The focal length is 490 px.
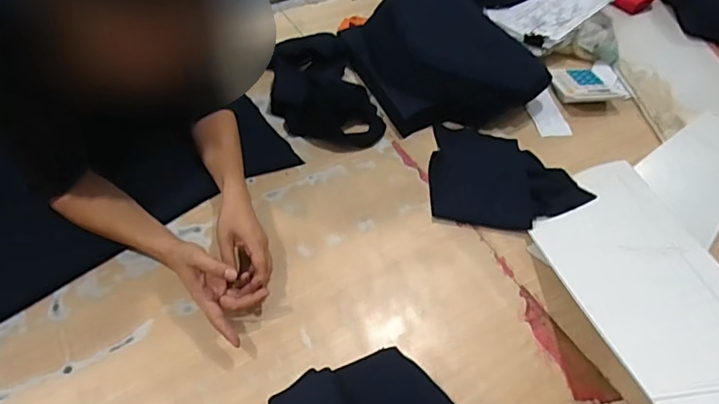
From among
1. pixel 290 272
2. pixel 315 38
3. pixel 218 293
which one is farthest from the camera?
pixel 315 38

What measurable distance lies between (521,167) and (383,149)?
0.263m

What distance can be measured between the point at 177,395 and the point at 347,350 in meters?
0.233

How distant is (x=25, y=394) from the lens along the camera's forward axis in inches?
24.87

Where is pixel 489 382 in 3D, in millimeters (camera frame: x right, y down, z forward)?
(176, 245, 686)

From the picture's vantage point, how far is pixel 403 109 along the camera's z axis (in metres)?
0.973

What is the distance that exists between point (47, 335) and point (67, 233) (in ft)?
0.557

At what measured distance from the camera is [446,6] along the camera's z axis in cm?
110.5

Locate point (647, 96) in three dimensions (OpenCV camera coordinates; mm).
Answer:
(631, -233, 1101)

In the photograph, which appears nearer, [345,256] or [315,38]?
[345,256]

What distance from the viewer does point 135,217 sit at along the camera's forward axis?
0.737 m

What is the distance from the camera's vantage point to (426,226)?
840 mm

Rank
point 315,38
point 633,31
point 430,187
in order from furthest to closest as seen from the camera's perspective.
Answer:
point 633,31 → point 315,38 → point 430,187

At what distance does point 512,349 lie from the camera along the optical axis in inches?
28.01

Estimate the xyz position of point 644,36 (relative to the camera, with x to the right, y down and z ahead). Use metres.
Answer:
(0.732, -0.426, 1.288)

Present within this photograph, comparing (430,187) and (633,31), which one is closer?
(430,187)

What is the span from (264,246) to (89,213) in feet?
0.875

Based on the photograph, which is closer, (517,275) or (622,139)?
(517,275)

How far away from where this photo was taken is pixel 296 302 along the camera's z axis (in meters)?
0.741

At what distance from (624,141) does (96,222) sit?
990 mm

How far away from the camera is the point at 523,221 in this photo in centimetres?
84.5

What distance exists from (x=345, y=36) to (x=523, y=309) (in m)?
0.671

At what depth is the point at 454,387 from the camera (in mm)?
687
